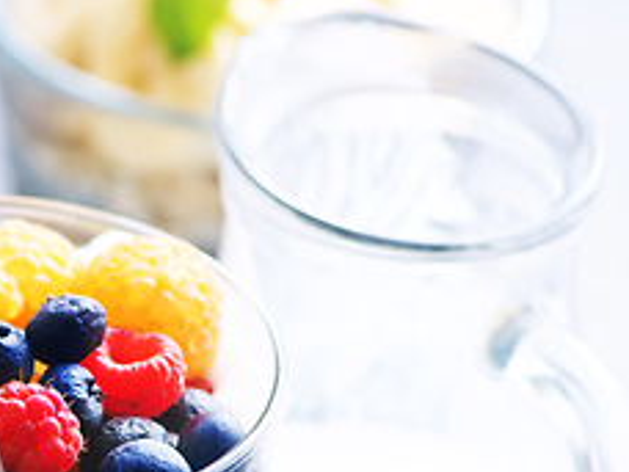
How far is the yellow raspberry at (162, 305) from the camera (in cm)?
61.7
